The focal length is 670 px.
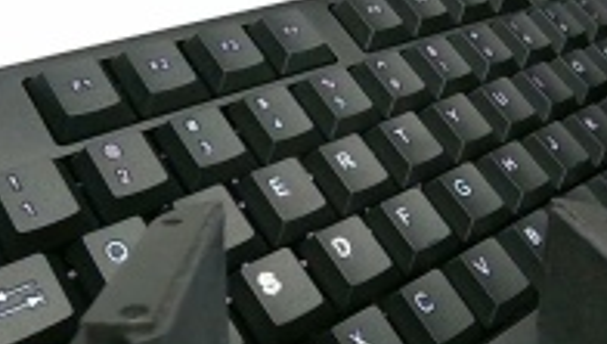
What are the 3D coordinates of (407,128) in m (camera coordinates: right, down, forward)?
(0.026, -0.011, 0.168)

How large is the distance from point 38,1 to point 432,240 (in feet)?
0.414

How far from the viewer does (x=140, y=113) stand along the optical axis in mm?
153

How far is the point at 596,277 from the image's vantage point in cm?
8.5

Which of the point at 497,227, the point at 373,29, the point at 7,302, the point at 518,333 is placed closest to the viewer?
the point at 7,302

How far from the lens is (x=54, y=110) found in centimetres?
14.5

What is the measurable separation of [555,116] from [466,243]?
0.059 meters

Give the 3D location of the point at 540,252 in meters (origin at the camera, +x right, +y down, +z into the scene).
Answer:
(0.057, 0.019, 0.159)

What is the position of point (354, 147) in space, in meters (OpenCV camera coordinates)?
(0.012, -0.006, 0.160)

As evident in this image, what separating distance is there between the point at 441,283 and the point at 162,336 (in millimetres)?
89

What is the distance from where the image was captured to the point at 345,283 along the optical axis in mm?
138

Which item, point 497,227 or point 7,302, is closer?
point 7,302

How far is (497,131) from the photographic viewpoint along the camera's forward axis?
0.599ft

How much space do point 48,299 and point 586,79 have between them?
0.164 m

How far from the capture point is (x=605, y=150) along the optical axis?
0.611 feet

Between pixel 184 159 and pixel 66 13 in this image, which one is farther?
pixel 66 13

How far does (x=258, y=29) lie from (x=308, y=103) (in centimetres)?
2.5

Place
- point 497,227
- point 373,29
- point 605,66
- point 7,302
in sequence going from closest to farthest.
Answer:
point 7,302 → point 497,227 → point 373,29 → point 605,66

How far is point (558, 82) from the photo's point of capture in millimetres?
198

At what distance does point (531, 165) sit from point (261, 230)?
0.248 feet

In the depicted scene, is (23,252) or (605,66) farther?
(605,66)

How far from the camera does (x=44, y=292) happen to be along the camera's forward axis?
12.1cm

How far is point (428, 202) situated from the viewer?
157mm
